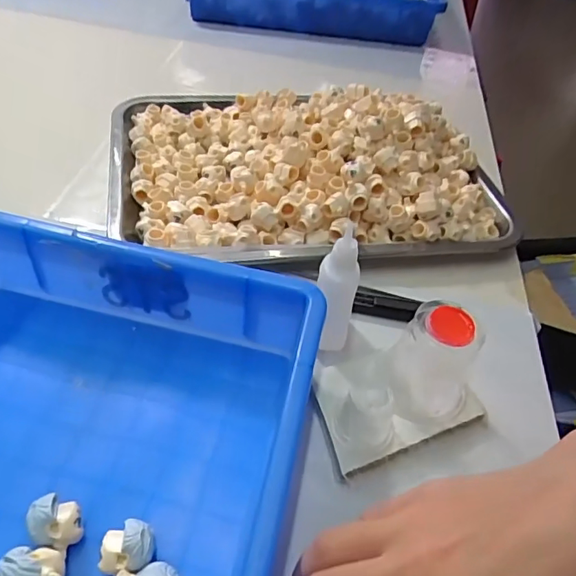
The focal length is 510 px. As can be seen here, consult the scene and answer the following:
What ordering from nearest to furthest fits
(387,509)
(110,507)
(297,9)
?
(387,509) < (110,507) < (297,9)

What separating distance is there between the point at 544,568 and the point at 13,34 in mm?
861

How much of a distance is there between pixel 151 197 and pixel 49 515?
0.874 ft

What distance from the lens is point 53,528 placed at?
23.2 cm

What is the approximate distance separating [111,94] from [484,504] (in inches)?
32.22

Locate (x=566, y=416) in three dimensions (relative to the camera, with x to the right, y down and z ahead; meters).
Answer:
(0.307, 0.142, 0.565)

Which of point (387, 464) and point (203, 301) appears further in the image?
point (203, 301)

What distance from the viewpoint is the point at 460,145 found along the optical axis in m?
0.507

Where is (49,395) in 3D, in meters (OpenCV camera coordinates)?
(-0.144, 0.065, 0.299)

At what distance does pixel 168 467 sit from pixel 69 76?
71.4cm

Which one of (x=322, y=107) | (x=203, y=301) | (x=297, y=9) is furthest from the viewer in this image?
(x=297, y=9)

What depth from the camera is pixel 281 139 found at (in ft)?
1.592

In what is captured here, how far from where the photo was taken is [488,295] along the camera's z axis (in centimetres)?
41.8

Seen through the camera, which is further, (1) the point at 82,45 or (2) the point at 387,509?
(1) the point at 82,45

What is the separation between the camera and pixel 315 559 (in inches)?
7.99

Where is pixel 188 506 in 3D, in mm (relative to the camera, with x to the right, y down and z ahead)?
(-53, 117, 264)

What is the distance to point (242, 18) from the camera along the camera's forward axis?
728 mm

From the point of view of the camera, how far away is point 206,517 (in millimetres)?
261

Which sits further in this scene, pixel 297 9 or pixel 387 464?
pixel 297 9

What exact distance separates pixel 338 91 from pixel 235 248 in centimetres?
22.7

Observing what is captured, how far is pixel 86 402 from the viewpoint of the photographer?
30.0cm

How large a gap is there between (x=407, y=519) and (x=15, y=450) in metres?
0.213

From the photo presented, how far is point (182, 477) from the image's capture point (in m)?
0.275
